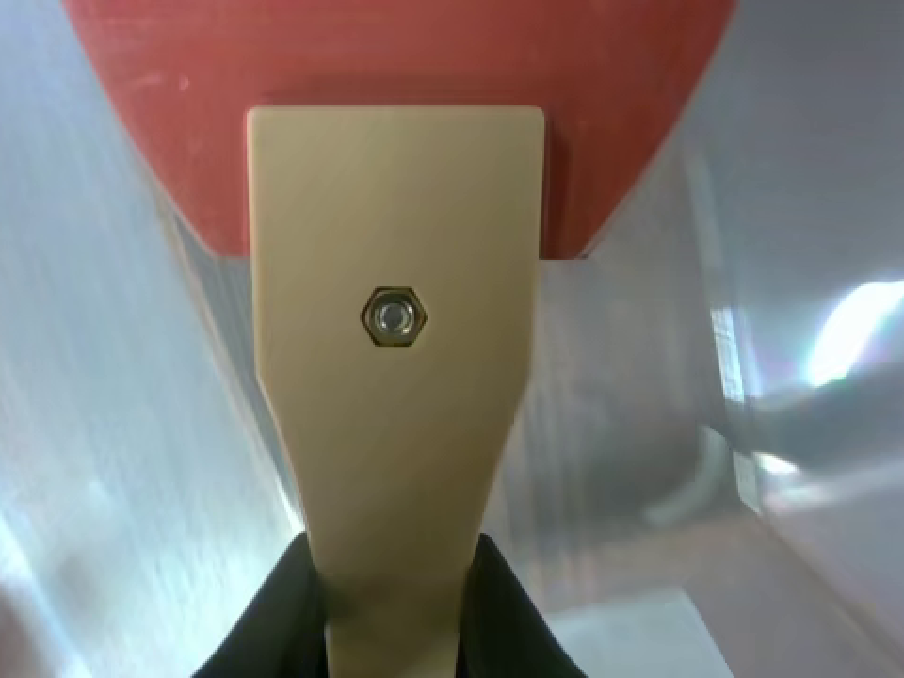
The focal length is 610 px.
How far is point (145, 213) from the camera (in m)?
0.200
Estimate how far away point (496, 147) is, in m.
0.065
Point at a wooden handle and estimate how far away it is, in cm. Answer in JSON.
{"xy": [396, 187], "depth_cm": 6.6}
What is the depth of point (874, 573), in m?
0.222
